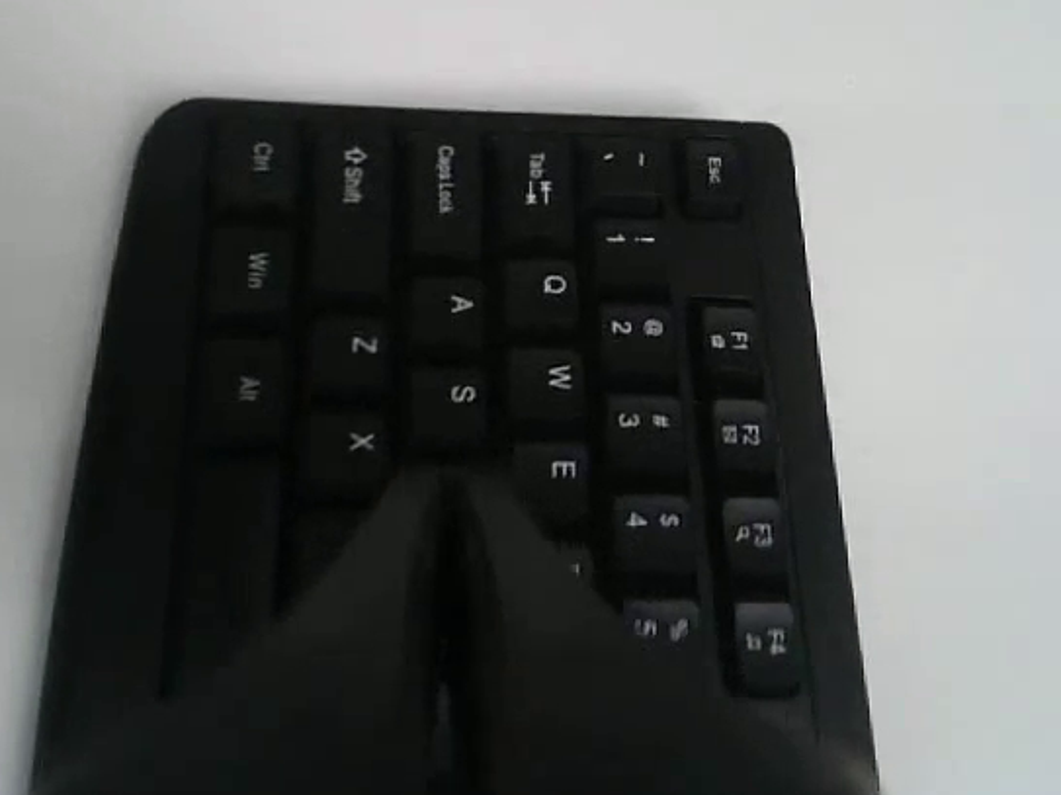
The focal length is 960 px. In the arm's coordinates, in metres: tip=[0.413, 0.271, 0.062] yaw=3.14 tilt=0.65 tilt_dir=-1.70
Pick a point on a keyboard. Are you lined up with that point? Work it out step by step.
Keyboard: at (360, 290)
Spot straight below the gripper: (396, 590)
Offset right in the picture ~ -0.009 m
Offset up in the picture ~ 0.056 m
Picture right, in the arm's axes = (cos(yaw), sin(yaw)) = (cos(3.14), sin(3.14)) = (-1.000, 0.002)
Picture up, in the arm's axes = (-sin(yaw), cos(yaw)) = (-0.002, -1.000)
Move = offset right * picture right + offset up * picture up = -0.009 * (-1.000, 0.002) + 0.056 * (-0.002, -1.000) = (0.009, -0.056) m
Goal = tip + move = (0.413, 0.271) + (0.009, -0.056) = (0.422, 0.215) m
Length of the move = sqrt(0.009**2 + (-0.056)**2) = 0.057 m
Lined up (within 0.02 m)? 0.057 >= 0.02, so no
